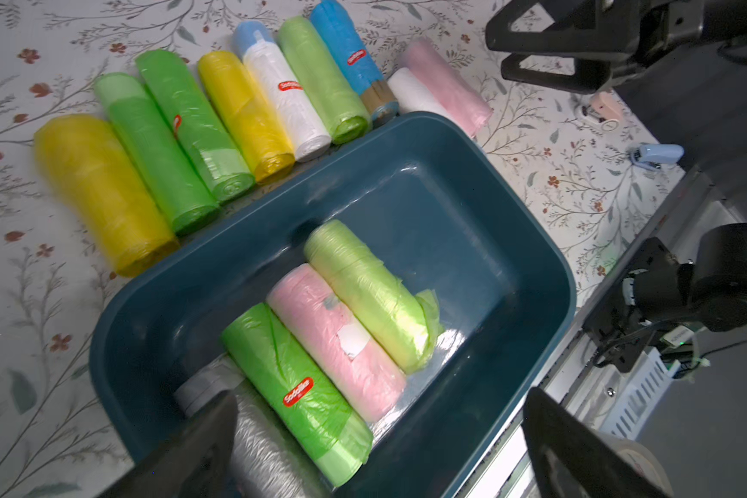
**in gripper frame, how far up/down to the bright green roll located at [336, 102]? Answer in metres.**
It's 0.070 metres up in the gripper's frame.

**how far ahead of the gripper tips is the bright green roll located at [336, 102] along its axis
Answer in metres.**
It's 0.272 metres.

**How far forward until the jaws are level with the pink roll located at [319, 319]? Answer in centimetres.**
11.8 centimetres along the approach axis.

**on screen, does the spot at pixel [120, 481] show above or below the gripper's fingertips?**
In the image, the spot at pixel [120, 481] is below the gripper's fingertips.

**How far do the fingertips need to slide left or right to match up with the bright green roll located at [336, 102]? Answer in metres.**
0.043 metres to the left, approximately.

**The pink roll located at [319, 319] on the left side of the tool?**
yes

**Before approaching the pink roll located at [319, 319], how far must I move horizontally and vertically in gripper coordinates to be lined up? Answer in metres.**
Go 0.046 metres to the left and 0.071 metres down.

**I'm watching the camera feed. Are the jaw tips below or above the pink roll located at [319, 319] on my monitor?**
The jaw tips appear below the pink roll located at [319, 319] in the 2D image.

